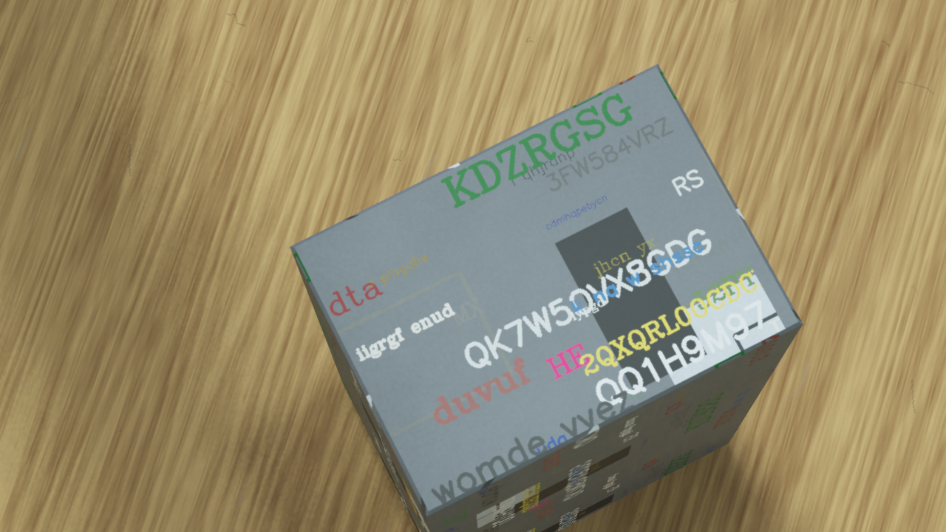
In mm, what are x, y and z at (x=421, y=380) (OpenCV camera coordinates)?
(-11, 25, 493)

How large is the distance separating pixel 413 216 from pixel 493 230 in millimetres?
18

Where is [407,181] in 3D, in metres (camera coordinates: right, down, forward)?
(-0.019, -0.025, 0.680)

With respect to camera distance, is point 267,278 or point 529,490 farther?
point 267,278

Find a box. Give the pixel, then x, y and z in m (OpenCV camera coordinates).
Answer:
(551, 316), at (0.017, 0.011, 0.496)

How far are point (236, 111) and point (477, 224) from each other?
0.202 metres

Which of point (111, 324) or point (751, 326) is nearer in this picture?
point (751, 326)

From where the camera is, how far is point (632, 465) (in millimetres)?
591

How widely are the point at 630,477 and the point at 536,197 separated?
137 mm

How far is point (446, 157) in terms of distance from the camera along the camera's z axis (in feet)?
2.237

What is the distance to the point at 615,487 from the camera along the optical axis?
0.620 meters

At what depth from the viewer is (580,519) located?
0.656 metres

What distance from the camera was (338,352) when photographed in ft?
1.771

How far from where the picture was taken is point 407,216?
50.1 cm

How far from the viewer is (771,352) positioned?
51.5cm

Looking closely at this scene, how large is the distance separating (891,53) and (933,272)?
0.068 meters

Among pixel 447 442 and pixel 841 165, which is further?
pixel 841 165

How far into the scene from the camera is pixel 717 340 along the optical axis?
0.494 meters
